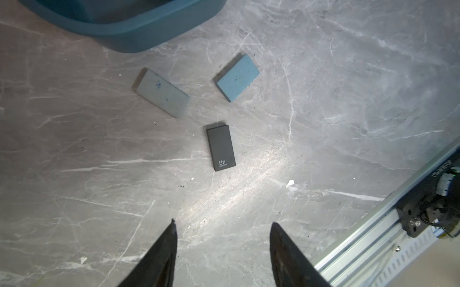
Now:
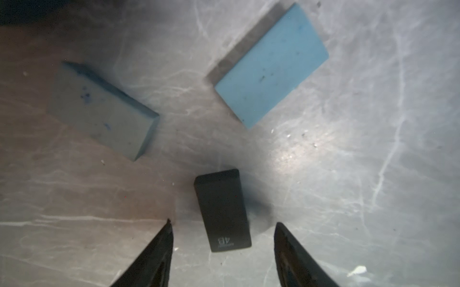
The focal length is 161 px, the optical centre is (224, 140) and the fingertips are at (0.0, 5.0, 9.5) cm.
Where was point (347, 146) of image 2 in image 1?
[273, 112]
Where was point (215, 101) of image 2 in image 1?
[215, 91]
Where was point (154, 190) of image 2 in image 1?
[182, 139]
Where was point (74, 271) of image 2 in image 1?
[121, 205]
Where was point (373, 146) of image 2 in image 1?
[284, 112]
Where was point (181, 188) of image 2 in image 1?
[197, 137]
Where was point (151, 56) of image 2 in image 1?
[186, 70]
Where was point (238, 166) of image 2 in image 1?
[227, 123]
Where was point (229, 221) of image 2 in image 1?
[225, 151]
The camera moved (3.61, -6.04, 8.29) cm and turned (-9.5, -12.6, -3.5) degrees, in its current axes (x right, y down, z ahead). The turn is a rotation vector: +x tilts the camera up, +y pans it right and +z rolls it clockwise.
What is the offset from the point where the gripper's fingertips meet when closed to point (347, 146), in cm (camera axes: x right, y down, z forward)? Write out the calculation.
Same point in image 1: (273, 112)
Lens distortion: small
Without the rotation = (273, 112) rotated by (9.5, 12.6, 3.5) degrees = (322, 84)
Parallax in y = 84 − 146 = -62 px
Pixels from centre = 84 − 140 = -56 px
Depth = (focal length × move down − pixels from centre × move ahead) / parallax = (161 × (-6.04) − (-56) × 8.29) / (-62) = (-972.44 − (-464.24)) / (-62) = -508.2 / (-62) = 8.2 cm
Right of the camera = (x − centre x) × depth / focal length = (347 − 224) × 8.2 / 161 = 6.3 cm
Down from the camera = (y − centre y) × depth / focal length = (146 − 140) × 8.2 / 161 = 0.3 cm
From the fingertips = (right, down, depth) − fingertips = (6.3, 0.3, 8.2) − (0.0, 5.0, 9.5) = (6.3, -4.7, -1.3) cm
Between the fingers? no
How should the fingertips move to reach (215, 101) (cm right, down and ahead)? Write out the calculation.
Same point in image 1: (215, 91)
Lens distortion: small
Without the rotation = (215, 91) rotated by (9.5, 12.6, 3.5) degrees = (255, 60)
Parallax in y = 60 − 101 = -41 px
Pixels from centre = 60 − 140 = -80 px
Depth = (focal length × move down − pixels from centre × move ahead) / parallax = (161 × (-6.04) − (-80) × 8.29) / (-41) = (-972.44 − (-663.2)) / (-41) = -309.24 / (-41) = 7.5 cm
Right of the camera = (x − centre x) × depth / focal length = (215 − 224) × 7.5 / 161 = -0.4 cm
Down from the camera = (y − centre y) × depth / focal length = (101 − 140) × 7.5 / 161 = -1.8 cm
From the fingertips = (right, down, depth) − fingertips = (-0.4, -1.8, 7.5) − (0.0, 5.0, 9.5) = (-0.4, -6.8, -2.0) cm
Between the fingers? no
